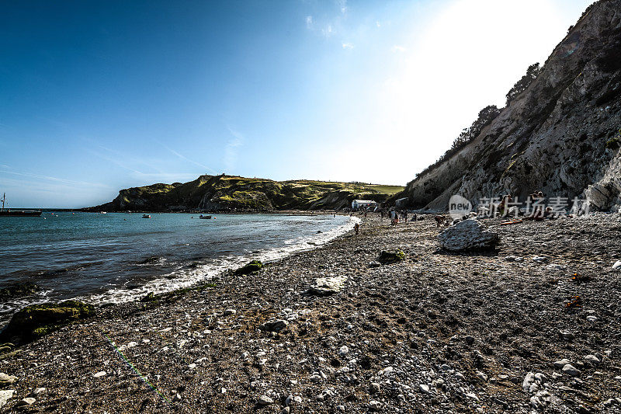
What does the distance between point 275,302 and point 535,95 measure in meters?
77.2

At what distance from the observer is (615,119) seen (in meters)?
30.0

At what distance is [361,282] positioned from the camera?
12.7 metres

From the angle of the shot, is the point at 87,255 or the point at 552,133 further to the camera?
the point at 552,133

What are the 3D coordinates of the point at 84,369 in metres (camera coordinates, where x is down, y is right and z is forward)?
(4.71, -6.58, 6.76)

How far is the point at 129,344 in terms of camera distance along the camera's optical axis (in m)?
7.95

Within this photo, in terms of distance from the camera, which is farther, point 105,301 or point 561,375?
point 105,301

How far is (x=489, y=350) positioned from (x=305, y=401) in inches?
200

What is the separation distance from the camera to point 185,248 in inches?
1142

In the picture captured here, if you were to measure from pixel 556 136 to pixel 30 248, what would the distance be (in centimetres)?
7892

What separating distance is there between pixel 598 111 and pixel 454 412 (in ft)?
170

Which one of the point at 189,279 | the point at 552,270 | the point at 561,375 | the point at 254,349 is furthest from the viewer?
the point at 189,279

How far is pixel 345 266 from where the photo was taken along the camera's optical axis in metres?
16.5

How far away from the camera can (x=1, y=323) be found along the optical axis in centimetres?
1047

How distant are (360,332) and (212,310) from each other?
6837 mm

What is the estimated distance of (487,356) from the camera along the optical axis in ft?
19.9

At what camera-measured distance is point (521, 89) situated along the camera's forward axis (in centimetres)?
6562

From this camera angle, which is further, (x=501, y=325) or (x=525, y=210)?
(x=525, y=210)

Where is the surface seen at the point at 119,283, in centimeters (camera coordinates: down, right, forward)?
(526, -1305, 1593)

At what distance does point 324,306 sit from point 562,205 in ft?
126

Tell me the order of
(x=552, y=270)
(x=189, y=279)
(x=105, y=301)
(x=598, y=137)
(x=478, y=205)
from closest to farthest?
(x=552, y=270), (x=105, y=301), (x=189, y=279), (x=598, y=137), (x=478, y=205)

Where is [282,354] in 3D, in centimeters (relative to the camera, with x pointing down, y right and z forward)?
(428, -82, 675)

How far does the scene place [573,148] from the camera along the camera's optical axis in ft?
111
